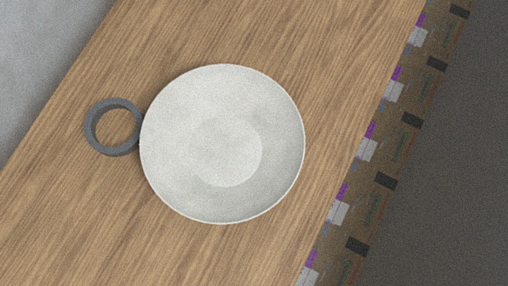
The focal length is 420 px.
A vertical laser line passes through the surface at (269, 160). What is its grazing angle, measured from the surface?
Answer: 50°
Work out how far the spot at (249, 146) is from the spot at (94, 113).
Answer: 27 cm
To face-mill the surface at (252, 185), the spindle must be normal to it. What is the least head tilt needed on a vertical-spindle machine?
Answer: 40°
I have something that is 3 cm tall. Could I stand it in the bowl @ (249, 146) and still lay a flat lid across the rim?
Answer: Yes
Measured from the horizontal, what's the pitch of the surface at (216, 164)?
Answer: 0°
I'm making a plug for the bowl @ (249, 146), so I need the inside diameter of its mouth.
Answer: 26 cm
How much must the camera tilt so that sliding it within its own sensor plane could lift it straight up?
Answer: 75°
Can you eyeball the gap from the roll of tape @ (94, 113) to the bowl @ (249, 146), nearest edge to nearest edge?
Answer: 4 cm
